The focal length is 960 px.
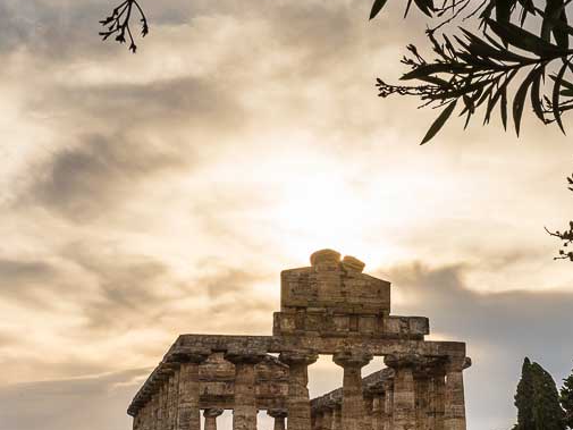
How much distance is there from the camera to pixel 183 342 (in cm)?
3830

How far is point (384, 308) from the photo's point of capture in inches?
1582

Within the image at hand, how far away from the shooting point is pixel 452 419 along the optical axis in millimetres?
39434

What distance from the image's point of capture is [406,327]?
40060mm

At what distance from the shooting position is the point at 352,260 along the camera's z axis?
40.7 meters

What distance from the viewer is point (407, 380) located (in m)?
40.3

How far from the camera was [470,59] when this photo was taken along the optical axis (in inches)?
253

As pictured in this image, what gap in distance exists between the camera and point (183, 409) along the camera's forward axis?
38.5m
